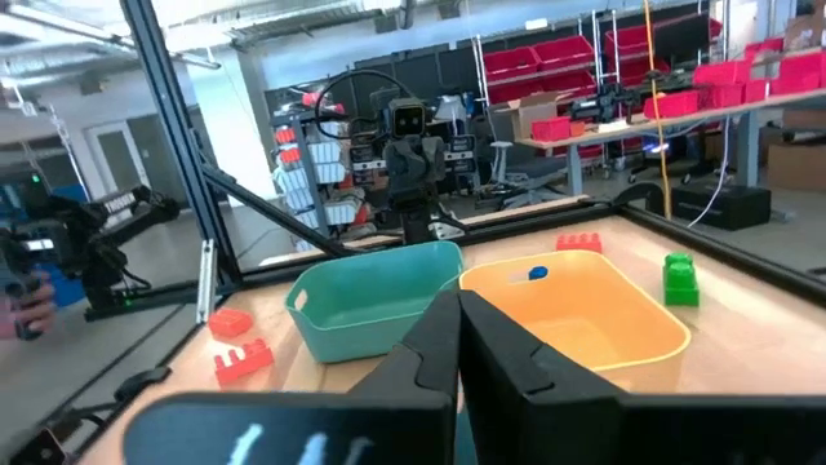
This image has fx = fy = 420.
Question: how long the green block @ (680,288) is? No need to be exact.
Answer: 6 cm

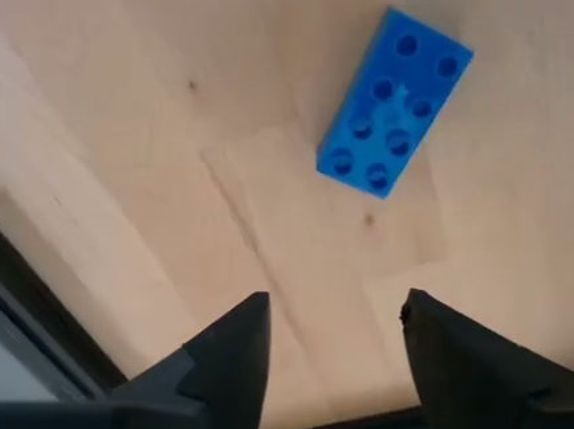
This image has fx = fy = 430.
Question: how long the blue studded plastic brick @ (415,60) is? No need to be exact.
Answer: 7 cm

